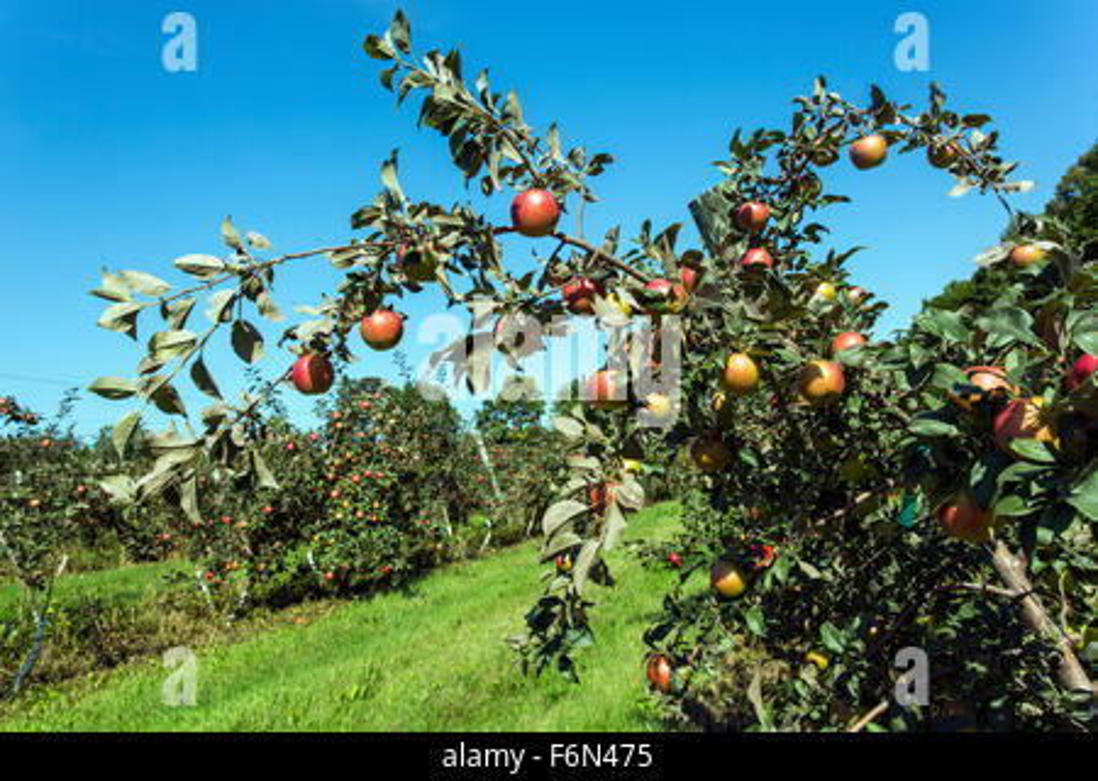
how far between the ripe apple at 986,384 and point 752,340
[A] 190 mm
[B] 337 mm
=> B
Along the viewing direction, how far away is the ripe apple at 986,384?
[A] 957 mm
[B] 1774 mm
=> A
If I'm looking through this camera, how far away is point 428,242?
[A] 1138 mm
[B] 1918 mm
=> A
Tell me the distance between the camera and point 433,264.
[A] 233 mm
[B] 397 mm
[C] 1153 mm
[D] 676 mm
=> C
I need the depth offset of point 752,340 relative to point 989,396, please.
[A] 134 mm
[B] 230 mm
=> B
Please give distance of point 428,242 from point 989,396.
[A] 396 mm
[B] 818 mm
=> B
